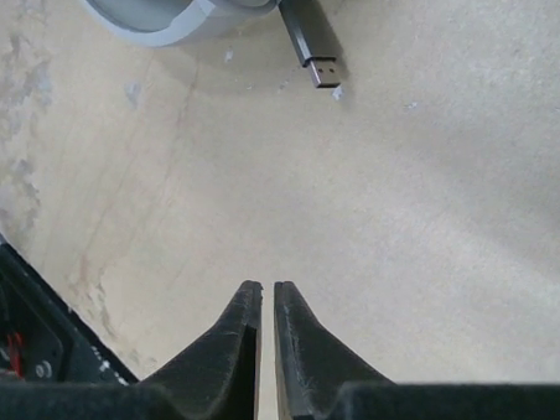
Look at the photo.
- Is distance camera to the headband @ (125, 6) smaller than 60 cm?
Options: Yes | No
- Yes
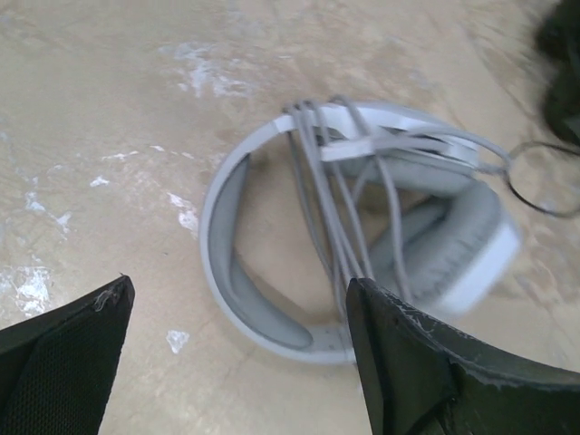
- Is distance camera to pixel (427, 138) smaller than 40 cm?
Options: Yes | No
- Yes
